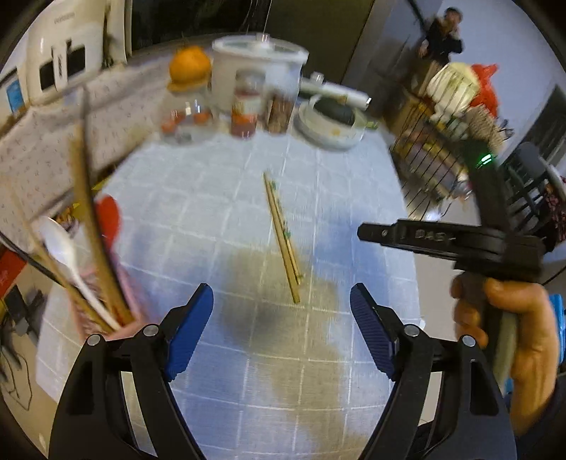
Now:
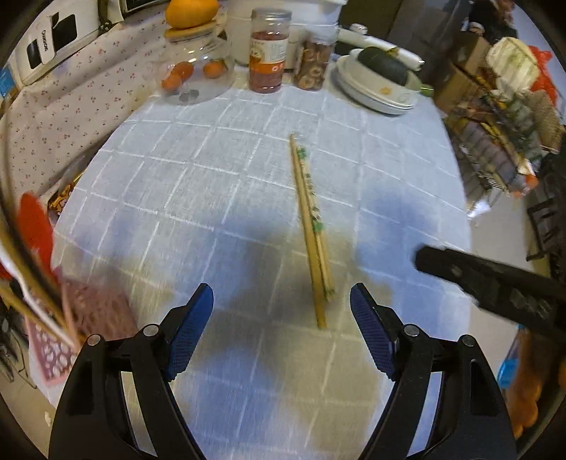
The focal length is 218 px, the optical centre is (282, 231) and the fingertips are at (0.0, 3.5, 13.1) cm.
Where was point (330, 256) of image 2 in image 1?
[297, 254]
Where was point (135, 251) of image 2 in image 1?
[154, 257]
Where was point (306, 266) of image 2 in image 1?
[281, 262]
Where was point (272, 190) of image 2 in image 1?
[254, 211]
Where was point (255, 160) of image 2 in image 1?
[240, 191]
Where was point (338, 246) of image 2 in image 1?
[302, 247]
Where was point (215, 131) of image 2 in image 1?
[209, 169]
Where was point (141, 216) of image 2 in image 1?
[158, 231]
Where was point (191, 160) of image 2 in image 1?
[193, 190]
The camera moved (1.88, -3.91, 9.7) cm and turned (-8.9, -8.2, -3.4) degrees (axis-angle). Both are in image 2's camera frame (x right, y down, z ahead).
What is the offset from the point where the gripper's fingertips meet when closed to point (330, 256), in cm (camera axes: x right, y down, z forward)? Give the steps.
In image 1: (297, 254)
Lens distortion: small
Corrected for the turn = (297, 254) rotated by (8.9, 8.2, 3.4) degrees = (328, 222)
Shift in y = 222 − 256 = -34 px
Pixels from centre = 222 − 231 = -9 px
Depth = (focal length × move down − pixels from centre × move ahead) ÷ shift = (218 × (-3.91) − (-9) × 9.7) ÷ (-34) = (-852.38 − (-87.3)) ÷ (-34) = -765.08 ÷ (-34) = 22.5 cm
Right of the camera = (x − centre x) × depth ÷ focal length = (330 − 282) × 22.5 ÷ 218 = 5.0 cm
Down from the camera = (y − centre y) × depth ÷ focal length = (256 − 231) × 22.5 ÷ 218 = 2.6 cm
Offset = (right, down, depth) − fingertips = (5.0, 2.6, 22.5) − (0.0, 3.5, 13.1) = (5.0, -0.9, 9.4) cm
Is that point where the fingertips would close? no
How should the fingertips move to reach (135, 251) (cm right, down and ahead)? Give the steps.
In image 1: (154, 257)
Lens distortion: too large to triangulate
Depth by eye ≈ 19.6 cm
Right of the camera ≈ -15.9 cm
Down from the camera ≈ 2.1 cm
Offset = (right, down, depth) − fingertips = (-15.9, 2.1, 19.6) − (0.0, 3.5, 13.1) = (-15.9, -1.4, 6.5) cm
Is that point where the fingertips would close? no
